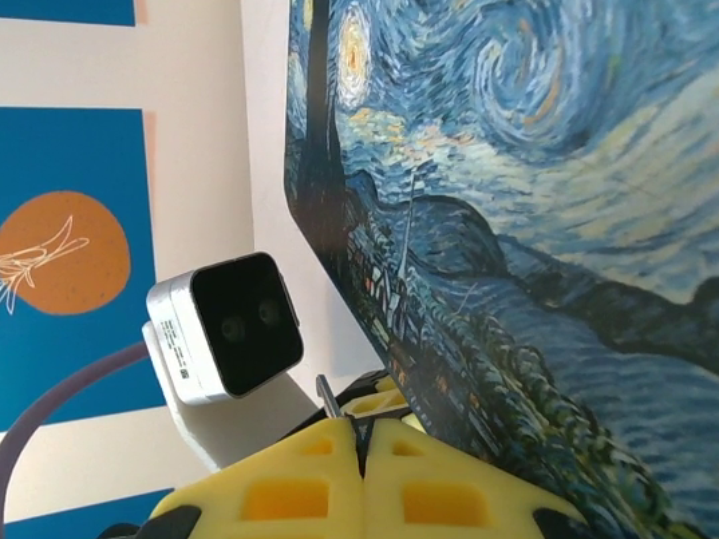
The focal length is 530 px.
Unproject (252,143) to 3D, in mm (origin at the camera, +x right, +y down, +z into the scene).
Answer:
(-136, -160, 664)

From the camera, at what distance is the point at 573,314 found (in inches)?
2.44

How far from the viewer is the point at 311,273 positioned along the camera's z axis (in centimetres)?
45.5

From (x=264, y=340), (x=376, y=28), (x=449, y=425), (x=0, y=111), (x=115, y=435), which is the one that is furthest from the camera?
(x=115, y=435)

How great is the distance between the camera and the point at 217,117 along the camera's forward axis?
73.8 cm

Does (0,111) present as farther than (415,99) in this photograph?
Yes

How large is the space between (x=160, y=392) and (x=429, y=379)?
72.4cm

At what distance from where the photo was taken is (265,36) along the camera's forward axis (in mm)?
550

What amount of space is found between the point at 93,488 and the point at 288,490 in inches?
31.21

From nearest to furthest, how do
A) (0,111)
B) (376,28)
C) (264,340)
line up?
(376,28) < (264,340) < (0,111)

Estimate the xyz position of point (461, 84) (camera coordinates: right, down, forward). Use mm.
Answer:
(17, -30, 85)

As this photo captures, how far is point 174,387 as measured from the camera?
0.583ft

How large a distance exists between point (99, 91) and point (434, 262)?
28.56 inches

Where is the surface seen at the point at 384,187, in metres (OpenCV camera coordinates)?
(0.006, -0.018, 0.114)

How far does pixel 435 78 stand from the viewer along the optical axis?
0.303ft

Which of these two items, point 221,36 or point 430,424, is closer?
point 430,424

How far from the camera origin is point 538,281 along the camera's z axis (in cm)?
6.7

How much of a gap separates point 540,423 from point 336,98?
0.101 meters

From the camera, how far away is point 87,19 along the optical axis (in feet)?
2.192

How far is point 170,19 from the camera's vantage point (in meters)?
0.705

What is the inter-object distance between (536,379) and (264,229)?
0.584m

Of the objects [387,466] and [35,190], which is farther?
[35,190]

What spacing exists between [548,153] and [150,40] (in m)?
0.762
